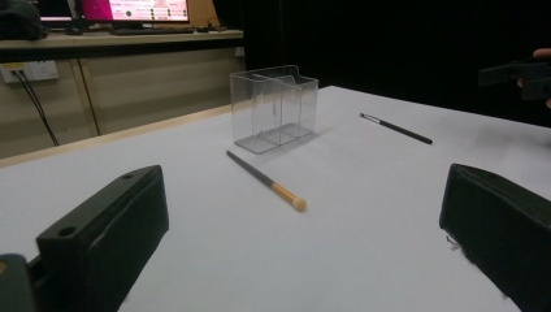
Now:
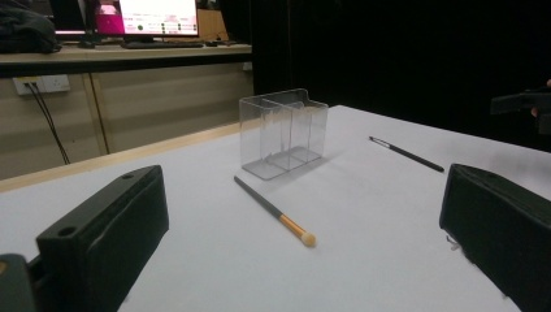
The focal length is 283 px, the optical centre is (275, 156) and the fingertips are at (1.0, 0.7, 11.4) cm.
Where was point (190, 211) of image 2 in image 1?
[184, 183]
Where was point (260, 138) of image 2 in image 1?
[252, 115]
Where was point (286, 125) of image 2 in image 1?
[277, 103]
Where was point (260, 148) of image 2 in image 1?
[252, 126]
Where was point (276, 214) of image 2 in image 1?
[268, 182]
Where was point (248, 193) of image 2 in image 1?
[241, 165]
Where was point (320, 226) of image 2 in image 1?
[311, 193]
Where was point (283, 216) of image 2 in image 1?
[275, 184]
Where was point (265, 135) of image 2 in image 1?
[257, 113]
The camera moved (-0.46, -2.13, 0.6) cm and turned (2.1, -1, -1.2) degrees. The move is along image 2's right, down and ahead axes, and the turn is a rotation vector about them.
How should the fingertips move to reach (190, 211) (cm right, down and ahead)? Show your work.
In image 1: (184, 183)
Lens distortion: small
Corrected for the turn = (184, 183) rotated by (-2.1, 1, 1.2) degrees = (188, 191)
Parallax in y = 191 − 211 = -20 px
Pixels from centre = 191 − 156 = 35 px
Depth = (focal length × move down − pixels from centre × move ahead) ÷ parallax = (283 × (-2.13) − 35 × 0.6) ÷ (-20) = (-602.79 − 21) ÷ (-20) = -623.79 ÷ (-20) = 31.2 cm
Right of the camera = (x − centre x) × depth ÷ focal length = (190 − 275) × 31.2 ÷ 283 = -9.4 cm
Down from the camera = (y − centre y) × depth ÷ focal length = (211 − 156) × 31.2 ÷ 283 = 6.1 cm
From the fingertips = (right, down, depth) − fingertips = (-9.4, 6.1, 31.2) − (1.0, 0.7, 11.4) = (-10.4, 5.4, 19.8) cm
Between the fingers? no
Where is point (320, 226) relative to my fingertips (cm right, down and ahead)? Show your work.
In image 1: (311, 193)
Lens distortion: small
Corrected for the turn = (311, 193) rotated by (-2.1, 1, 1.2) degrees = (315, 205)
Parallax in y = 205 − 226 = -21 px
Pixels from centre = 205 − 156 = 49 px
Depth = (focal length × move down − pixels from centre × move ahead) ÷ parallax = (283 × (-2.13) − 49 × 0.6) ÷ (-21) = (-602.79 − 29.4) ÷ (-21) = -632.19 ÷ (-21) = 30.1 cm
Right of the camera = (x − centre x) × depth ÷ focal length = (320 − 275) × 30.1 ÷ 283 = 4.8 cm
Down from the camera = (y − centre y) × depth ÷ focal length = (226 − 156) × 30.1 ÷ 283 = 7.4 cm
From the fingertips = (right, down, depth) − fingertips = (4.8, 7.4, 30.1) − (1.0, 0.7, 11.4) = (3.8, 6.7, 18.7) cm
Between the fingers? no
